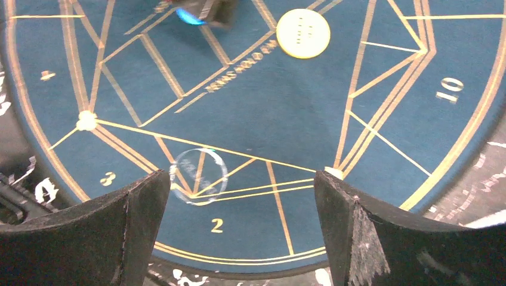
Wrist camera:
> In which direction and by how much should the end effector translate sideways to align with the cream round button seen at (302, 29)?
Right by 6.1cm
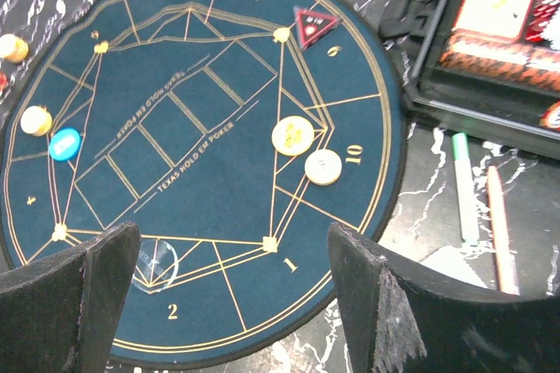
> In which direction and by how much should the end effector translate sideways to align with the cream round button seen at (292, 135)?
Right by 6.5cm
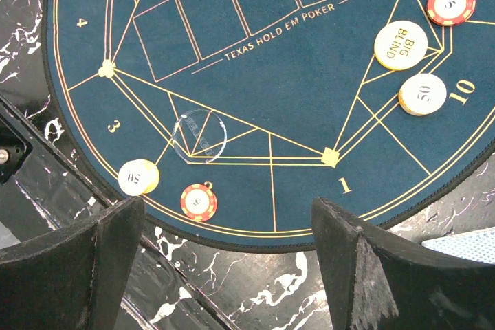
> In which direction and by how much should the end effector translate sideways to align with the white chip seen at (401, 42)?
Right by 17.5cm
